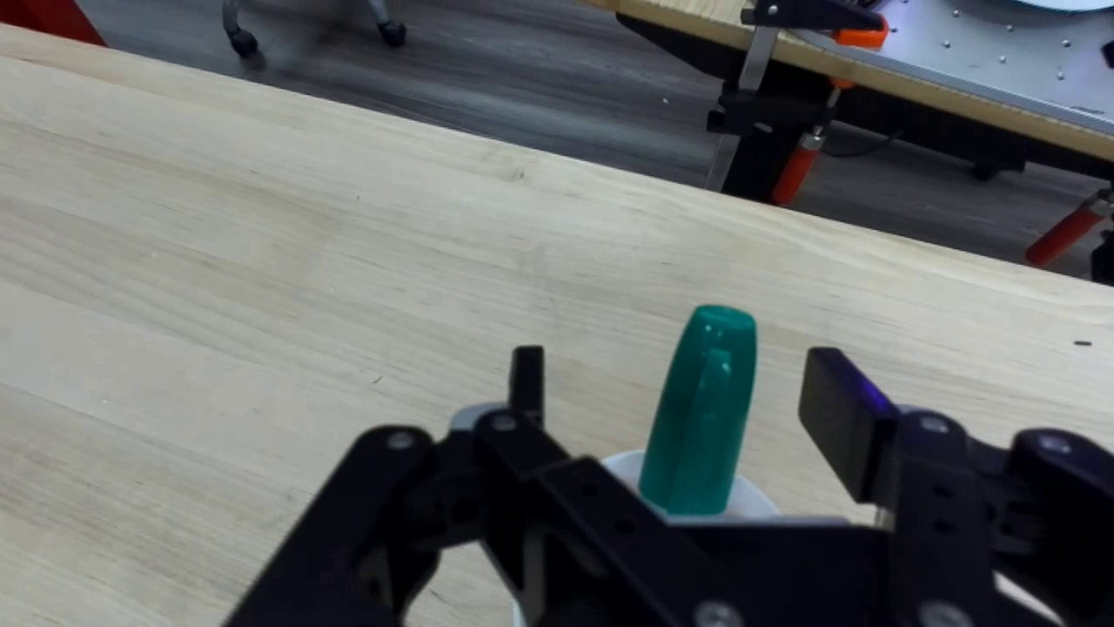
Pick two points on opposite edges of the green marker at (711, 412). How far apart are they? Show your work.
True size: about 2.0 cm
Endpoints: (659, 402), (746, 420)
Apparent size = sqrt((746 - 659)^2 + (420 - 402)^2) = 89 px
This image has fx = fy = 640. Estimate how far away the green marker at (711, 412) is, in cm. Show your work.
Depth = focal length * true size / apparent size = 640 * 2.0 / 89 = 14.4 cm
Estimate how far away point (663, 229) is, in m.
0.307
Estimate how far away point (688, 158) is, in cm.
144.0
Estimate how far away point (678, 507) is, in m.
0.150
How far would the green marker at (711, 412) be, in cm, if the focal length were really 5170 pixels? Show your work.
Depth = focal length * true size / apparent size = 5170 * 2.0 / 89 = 116.2 cm
